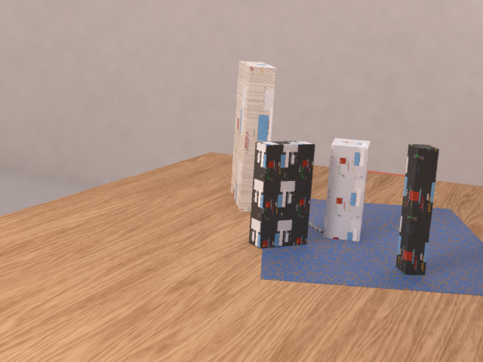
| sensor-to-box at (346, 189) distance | 1.45 meters |
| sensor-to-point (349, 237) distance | 1.46 meters |
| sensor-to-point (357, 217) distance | 1.45 meters |
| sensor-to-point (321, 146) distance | 4.99 meters |
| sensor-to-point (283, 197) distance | 1.37 meters |
